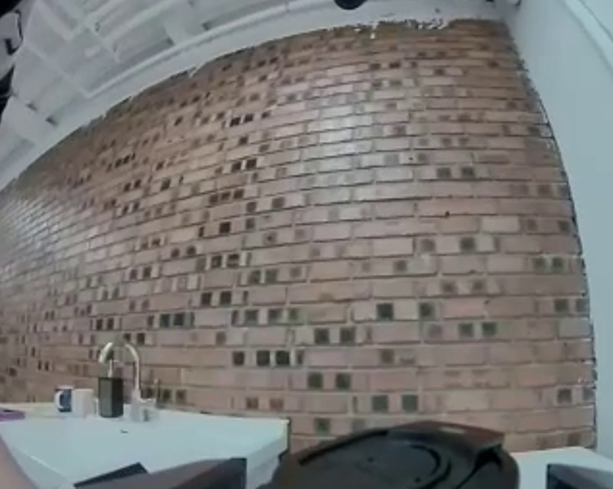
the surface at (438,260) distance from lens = 71.9 cm.
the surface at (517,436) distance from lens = 47.1 cm.
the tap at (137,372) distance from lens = 90.8 cm.
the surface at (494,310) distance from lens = 61.6 cm.
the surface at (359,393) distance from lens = 65.6 cm.
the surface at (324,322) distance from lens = 76.1 cm.
